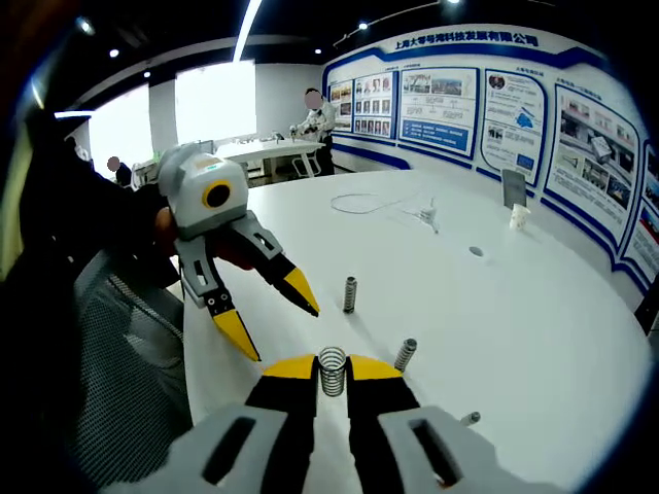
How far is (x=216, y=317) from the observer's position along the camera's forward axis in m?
0.149

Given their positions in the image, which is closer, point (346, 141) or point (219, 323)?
point (219, 323)

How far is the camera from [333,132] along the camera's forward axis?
397.8 centimetres

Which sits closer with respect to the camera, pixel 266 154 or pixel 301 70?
pixel 266 154

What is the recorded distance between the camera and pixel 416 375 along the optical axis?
8.43 inches

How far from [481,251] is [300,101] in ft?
15.796

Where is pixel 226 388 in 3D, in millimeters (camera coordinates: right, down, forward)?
(-122, 153, 192)

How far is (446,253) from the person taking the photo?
425 millimetres

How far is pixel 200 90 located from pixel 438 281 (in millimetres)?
4968

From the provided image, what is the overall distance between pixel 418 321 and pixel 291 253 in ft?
0.862

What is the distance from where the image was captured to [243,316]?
11.23 inches

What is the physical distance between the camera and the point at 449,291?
0.329m

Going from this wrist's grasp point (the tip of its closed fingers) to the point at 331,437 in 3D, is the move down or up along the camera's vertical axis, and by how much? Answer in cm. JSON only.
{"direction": "down", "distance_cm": 11.8}

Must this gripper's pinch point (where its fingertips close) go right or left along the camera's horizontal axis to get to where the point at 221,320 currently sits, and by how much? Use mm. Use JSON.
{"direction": "left", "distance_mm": 91}

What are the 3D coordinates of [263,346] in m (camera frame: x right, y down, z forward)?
(-0.088, 0.116, 0.248)

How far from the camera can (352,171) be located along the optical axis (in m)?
3.849

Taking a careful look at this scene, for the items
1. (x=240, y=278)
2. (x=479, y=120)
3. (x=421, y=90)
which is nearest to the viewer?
(x=240, y=278)

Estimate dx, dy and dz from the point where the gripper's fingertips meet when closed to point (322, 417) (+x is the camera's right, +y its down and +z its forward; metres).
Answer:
(-0.014, 0.104, 0.051)

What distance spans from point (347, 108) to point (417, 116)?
65.95 inches

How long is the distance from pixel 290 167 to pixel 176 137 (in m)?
2.962

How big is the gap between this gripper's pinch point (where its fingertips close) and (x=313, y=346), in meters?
0.140

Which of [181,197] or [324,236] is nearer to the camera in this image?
[181,197]

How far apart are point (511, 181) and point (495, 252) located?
2.909 ft

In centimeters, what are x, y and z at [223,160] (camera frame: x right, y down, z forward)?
(-9.6, -8.4, 16.2)

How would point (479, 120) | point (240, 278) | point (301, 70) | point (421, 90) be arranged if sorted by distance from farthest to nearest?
1. point (301, 70)
2. point (421, 90)
3. point (479, 120)
4. point (240, 278)

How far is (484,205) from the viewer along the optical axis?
725 mm

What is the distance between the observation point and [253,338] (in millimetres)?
257
